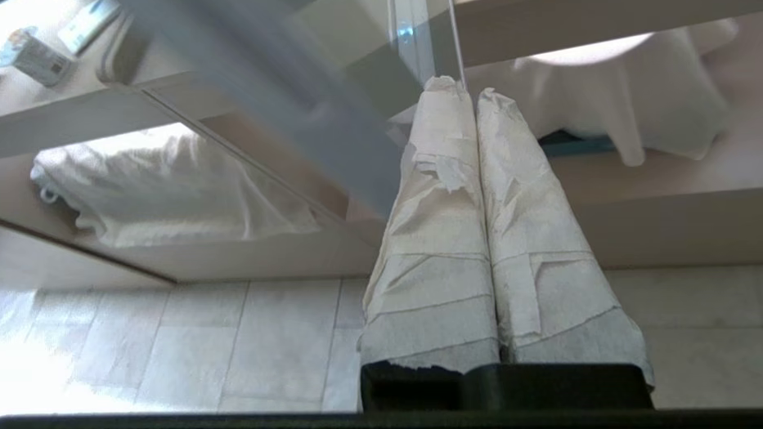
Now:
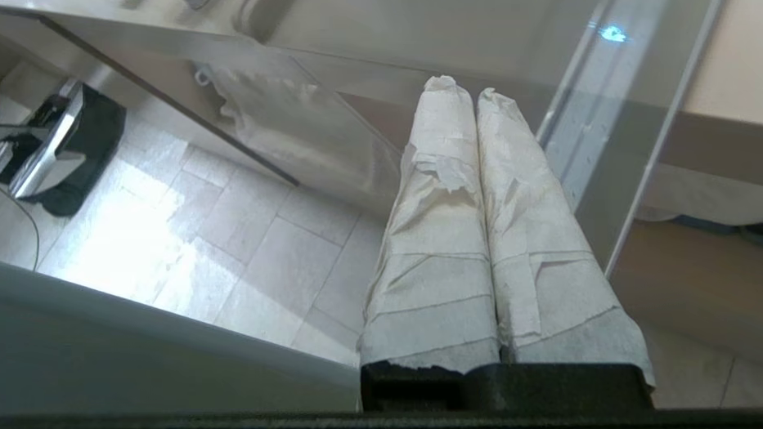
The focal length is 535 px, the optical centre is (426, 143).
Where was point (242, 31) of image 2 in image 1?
[107, 80]
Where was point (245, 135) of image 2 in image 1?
[110, 237]
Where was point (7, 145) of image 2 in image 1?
out of view
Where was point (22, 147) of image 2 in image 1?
out of view
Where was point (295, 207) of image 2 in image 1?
[178, 307]
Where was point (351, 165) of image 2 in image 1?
[226, 221]
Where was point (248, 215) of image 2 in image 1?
[127, 336]
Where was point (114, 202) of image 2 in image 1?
out of view
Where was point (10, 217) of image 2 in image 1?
out of view
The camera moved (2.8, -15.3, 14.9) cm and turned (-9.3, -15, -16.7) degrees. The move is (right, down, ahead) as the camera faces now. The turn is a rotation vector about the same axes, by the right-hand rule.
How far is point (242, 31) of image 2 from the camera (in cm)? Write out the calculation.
In image 1: (107, 80)
Lens distortion: small
Without the rotation = (107, 80) rotated by (9.3, 15, 16.7) degrees = (304, -64)
Shift in y = -64 − 31 = -95 px
Pixels from centre = -64 − 143 = -207 px
Depth = (focal length × move down − pixels from centre × move ahead) / shift = (535 × (-15.3) − (-207) × 14.9) / (-95) = (-8185.5 − (-3084.3)) / (-95) = -5101.2 / (-95) = 53.7 cm
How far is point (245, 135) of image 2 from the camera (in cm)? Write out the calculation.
In image 1: (110, 237)
Lens distortion: small
Without the rotation = (110, 237) rotated by (9.3, 15, 16.7) degrees = (276, 80)
Shift in y = 80 − 135 = -55 px
Pixels from centre = 80 − 143 = -63 px
Depth = (focal length × move down − pixels from centre × move ahead) / shift = (535 × (-15.3) − (-63) × 14.9) / (-55) = (-8185.5 − (-938.7)) / (-55) = -7246.8 / (-55) = 131.8 cm
